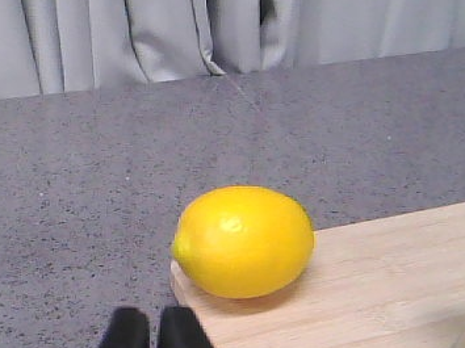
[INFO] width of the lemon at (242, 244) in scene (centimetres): 8.0
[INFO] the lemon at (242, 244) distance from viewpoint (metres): 0.343
